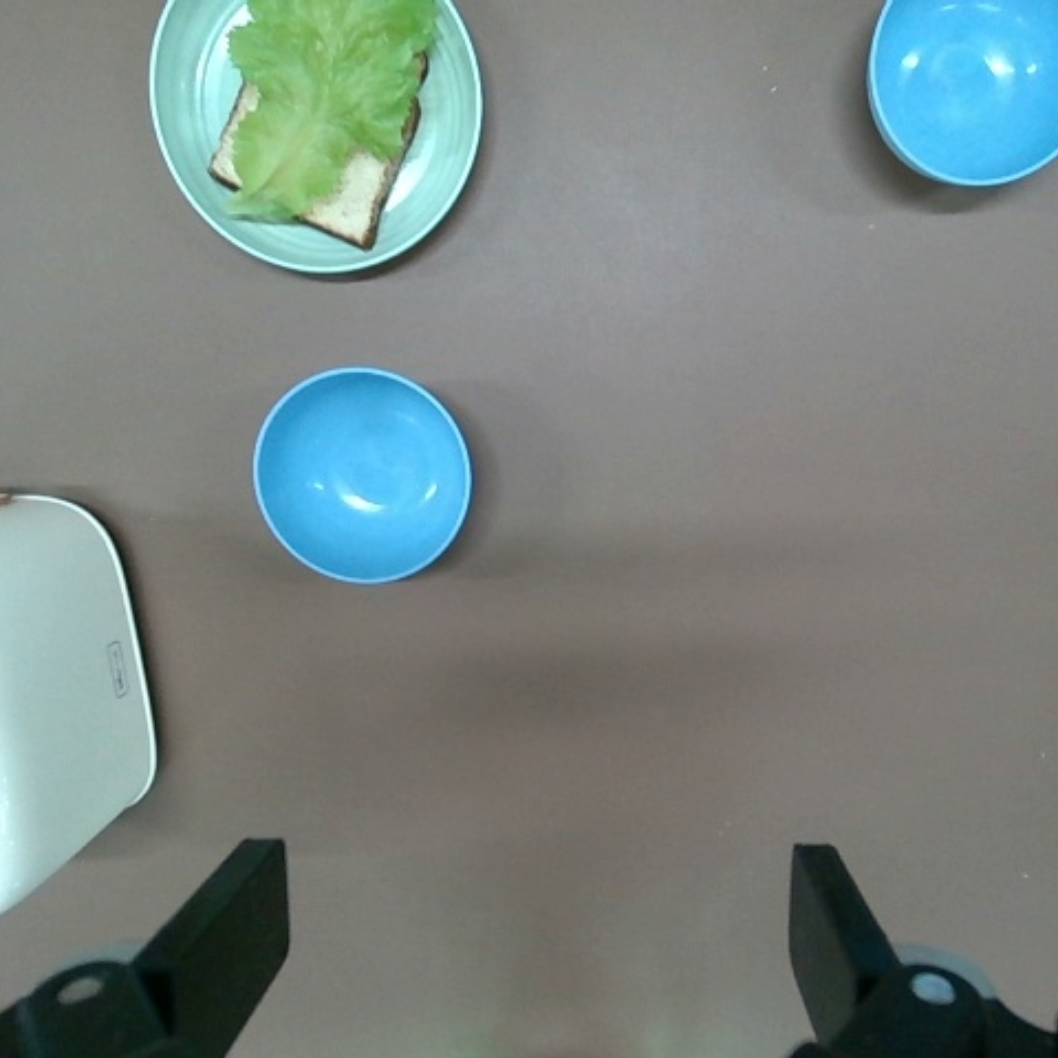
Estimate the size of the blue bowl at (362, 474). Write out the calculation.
Real size ≈ 13.4 cm
Edges: (254, 476), (470, 476)
Size in pixels = 470 − 254 = 216 px
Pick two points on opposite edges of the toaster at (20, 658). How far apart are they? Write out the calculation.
Real size ≈ 24.4 cm
Edges: (20, 497), (20, 900)
Size in pixels = 900 − 497 = 403 px
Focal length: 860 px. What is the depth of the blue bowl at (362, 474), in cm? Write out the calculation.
Distance = focal length × real size / size in pixels = 860 × 13.4 / 216 = 53.4 cm
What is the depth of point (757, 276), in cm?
55.2
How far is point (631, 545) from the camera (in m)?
0.589
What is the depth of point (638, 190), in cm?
54.2
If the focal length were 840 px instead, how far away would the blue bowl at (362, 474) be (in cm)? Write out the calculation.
Distance = focal length × real size / size in pixels = 840 × 13.4 / 216 = 52.1 cm
